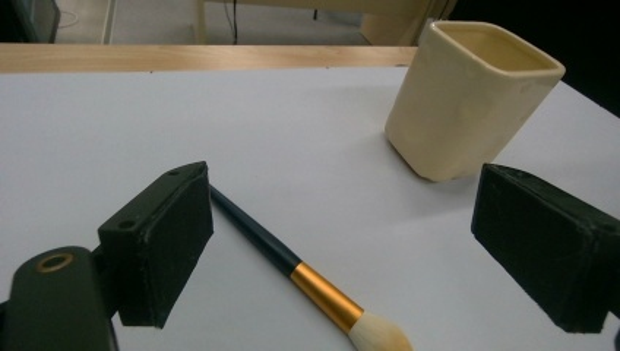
Using top-left origin pixel coordinates, which of the cup or the gold ferrule has the maximum vertical coordinate?
Answer:
The gold ferrule.
If you could just squeeze the cup through an opening, would the gold ferrule make it through that same opening?
Answer:
Yes.
If you guide a person facing the camera toward the cup by clock directions, with 12 straight ahead, is it closer to 9 o'clock or 3 o'clock?
Answer:
9 o'clock.
One person says the cup is left of the gold ferrule in the camera view; another says right. Which word did the mistaken person use: left or right?
Answer:
Left.
If a slot were cut just big enough for the cup to pass through lying flat, could the gold ferrule also pass through it?
Answer:
Yes.
If pixels are streamed from the bottom row upward, does the gold ferrule arrive before the cup?
Answer:
Yes.
